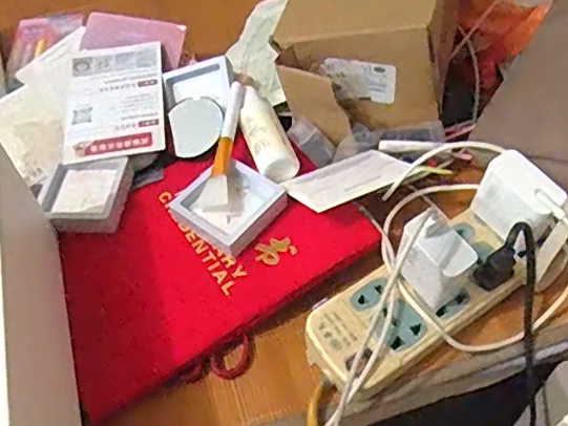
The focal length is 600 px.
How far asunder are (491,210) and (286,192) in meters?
0.16

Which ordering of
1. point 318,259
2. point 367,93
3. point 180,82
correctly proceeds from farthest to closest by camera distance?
point 180,82 → point 367,93 → point 318,259

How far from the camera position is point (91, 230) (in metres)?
0.50

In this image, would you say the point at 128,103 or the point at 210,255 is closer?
the point at 210,255

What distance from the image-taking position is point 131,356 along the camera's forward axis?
433 millimetres

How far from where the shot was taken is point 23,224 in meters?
0.47

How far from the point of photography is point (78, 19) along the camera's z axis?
0.68 meters

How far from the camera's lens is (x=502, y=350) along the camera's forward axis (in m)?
0.46

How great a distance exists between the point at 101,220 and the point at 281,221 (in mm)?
151

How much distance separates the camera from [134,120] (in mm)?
544

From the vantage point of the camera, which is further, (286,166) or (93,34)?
(93,34)

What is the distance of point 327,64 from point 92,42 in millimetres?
246

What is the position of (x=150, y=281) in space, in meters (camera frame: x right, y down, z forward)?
(-0.102, 0.053, 0.462)

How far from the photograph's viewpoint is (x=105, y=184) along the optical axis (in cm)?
52.0

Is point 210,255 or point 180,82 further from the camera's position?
point 180,82

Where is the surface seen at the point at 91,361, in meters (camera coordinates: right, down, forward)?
(-0.137, 0.106, 0.430)

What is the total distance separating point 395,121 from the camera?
1.758 feet

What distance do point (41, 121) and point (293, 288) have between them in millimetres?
287

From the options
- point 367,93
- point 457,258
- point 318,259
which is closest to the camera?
point 457,258

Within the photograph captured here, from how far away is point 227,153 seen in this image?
0.51 metres

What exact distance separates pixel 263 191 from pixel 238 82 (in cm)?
12.0

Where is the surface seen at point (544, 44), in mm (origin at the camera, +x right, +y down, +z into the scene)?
(217, -141, 504)
